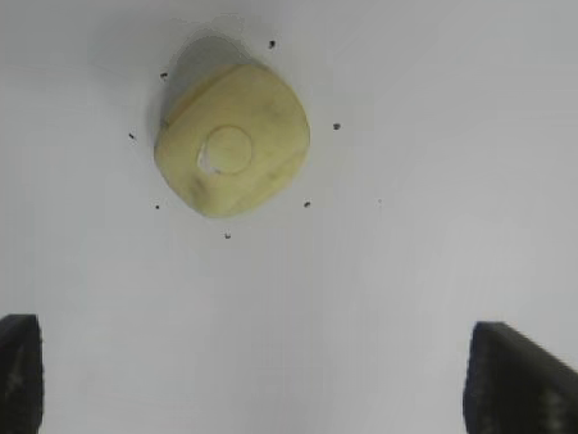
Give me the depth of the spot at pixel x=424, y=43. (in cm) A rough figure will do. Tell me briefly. The spot at pixel x=424, y=43 lies at roughly 26 cm from the camera.
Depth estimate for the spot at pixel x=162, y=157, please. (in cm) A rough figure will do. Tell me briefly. The depth of the spot at pixel x=162, y=157 is 24 cm.
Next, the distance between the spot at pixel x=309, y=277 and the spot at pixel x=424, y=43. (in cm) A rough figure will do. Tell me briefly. The distance from the spot at pixel x=309, y=277 to the spot at pixel x=424, y=43 is 11 cm.
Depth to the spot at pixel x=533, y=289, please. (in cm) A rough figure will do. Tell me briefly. Relative to the camera, the spot at pixel x=533, y=289 sits at a depth of 28 cm.
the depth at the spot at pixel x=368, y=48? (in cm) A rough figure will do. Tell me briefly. Measured from the camera, the spot at pixel x=368, y=48 is 26 cm away.
